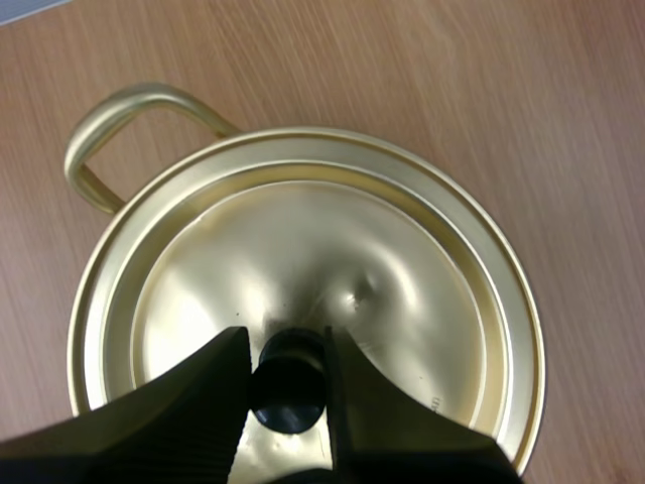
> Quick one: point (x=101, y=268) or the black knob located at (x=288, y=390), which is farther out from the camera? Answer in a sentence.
I think point (x=101, y=268).
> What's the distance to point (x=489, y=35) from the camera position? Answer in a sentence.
That's 200 millimeters.
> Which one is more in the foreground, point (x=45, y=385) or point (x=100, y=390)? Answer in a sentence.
That's point (x=100, y=390).
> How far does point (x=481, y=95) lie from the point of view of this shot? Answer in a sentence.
It's roughly 202 millimeters from the lens.
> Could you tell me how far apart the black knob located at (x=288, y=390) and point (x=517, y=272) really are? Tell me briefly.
Somewhere around 86 millimeters.
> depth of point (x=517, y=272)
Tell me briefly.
135 millimeters or so.
